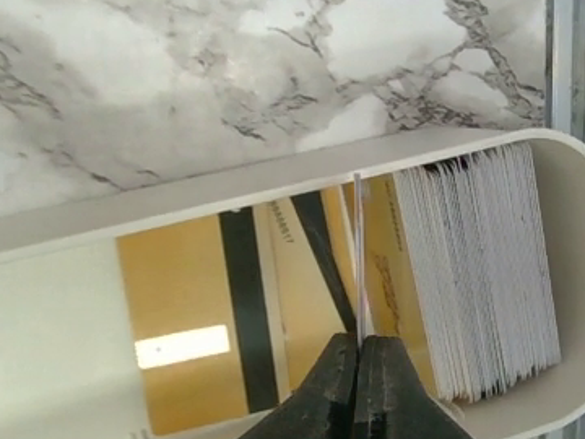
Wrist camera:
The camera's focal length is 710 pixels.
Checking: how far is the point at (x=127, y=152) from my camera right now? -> approx. 26.4 cm
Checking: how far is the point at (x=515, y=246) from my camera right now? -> approx. 23.8 cm
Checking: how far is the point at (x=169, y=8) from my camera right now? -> approx. 25.9 cm
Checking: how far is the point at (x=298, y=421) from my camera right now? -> approx. 9.5 cm
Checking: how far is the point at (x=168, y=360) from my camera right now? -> approx. 27.3 cm
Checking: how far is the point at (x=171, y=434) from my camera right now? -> approx. 27.8 cm
